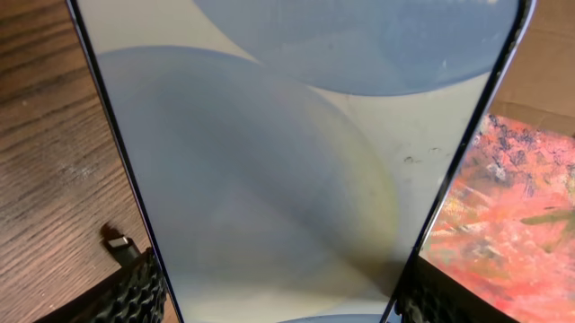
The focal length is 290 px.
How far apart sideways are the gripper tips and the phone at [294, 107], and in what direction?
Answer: right 2 millimetres
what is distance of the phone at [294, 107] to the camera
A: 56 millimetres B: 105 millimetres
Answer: A: 56 millimetres
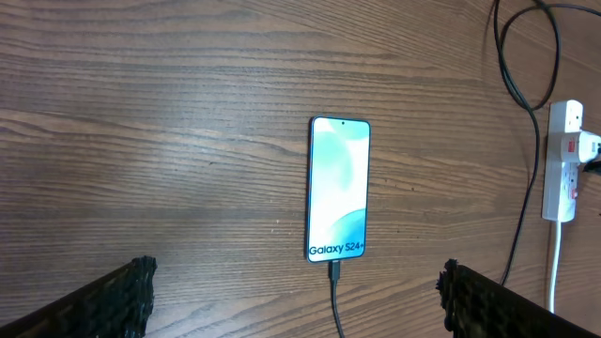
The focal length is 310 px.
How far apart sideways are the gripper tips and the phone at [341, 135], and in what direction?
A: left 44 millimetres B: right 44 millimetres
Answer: B: right 44 millimetres
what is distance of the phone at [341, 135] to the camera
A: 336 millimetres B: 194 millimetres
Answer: A: 336 millimetres
